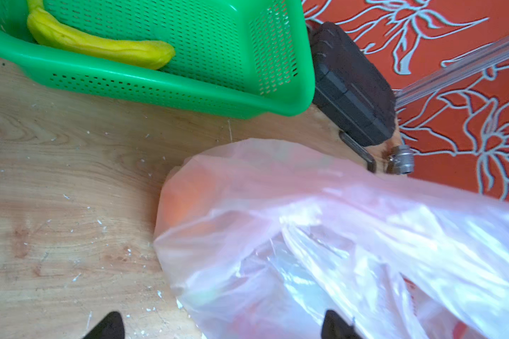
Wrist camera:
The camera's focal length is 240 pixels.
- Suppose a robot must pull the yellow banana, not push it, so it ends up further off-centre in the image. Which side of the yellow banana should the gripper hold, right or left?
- Left
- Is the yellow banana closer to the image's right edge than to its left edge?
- No
